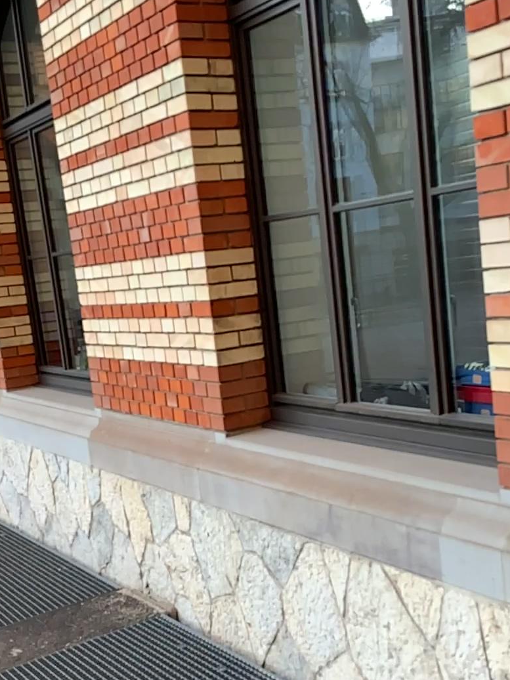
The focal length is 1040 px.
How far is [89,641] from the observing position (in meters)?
4.65

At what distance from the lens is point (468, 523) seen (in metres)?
3.05

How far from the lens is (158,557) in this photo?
16.2ft

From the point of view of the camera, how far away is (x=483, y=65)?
2.82 meters

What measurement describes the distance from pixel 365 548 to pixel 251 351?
1.26 m

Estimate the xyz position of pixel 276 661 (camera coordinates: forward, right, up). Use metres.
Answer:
(4.05, 0.09, -1.27)

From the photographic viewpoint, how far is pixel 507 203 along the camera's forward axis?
2.83 m

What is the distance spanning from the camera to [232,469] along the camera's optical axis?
428 centimetres

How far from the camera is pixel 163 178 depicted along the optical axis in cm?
468

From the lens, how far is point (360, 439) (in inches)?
154

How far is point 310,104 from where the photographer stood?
4568mm

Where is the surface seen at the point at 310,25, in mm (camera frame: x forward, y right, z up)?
(4539, 240, 1330)

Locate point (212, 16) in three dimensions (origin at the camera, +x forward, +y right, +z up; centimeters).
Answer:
(443, -17, 134)
